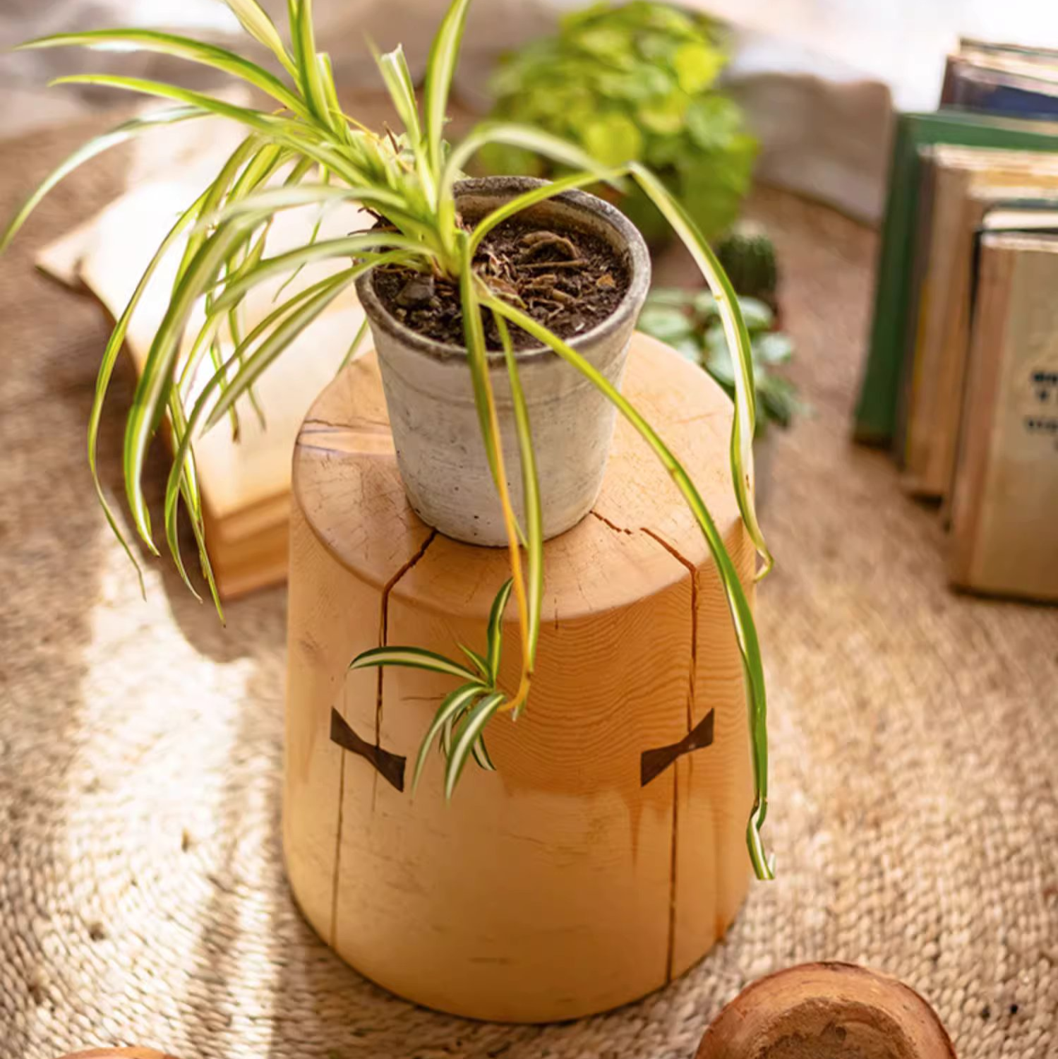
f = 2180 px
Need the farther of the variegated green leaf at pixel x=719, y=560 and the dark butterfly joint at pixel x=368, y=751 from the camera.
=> The dark butterfly joint.
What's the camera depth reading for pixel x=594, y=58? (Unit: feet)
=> 6.3 feet.
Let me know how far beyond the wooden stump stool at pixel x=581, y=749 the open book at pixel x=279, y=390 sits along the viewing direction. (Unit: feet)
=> 1.3 feet.
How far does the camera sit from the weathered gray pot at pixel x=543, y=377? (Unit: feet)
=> 3.7 feet.
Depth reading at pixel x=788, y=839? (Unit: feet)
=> 5.0 feet.
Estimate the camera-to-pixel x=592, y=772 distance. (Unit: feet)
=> 4.1 feet.
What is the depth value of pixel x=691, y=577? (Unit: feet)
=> 4.0 feet.
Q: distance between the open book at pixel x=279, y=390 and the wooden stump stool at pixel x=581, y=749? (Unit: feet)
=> 1.7 feet.
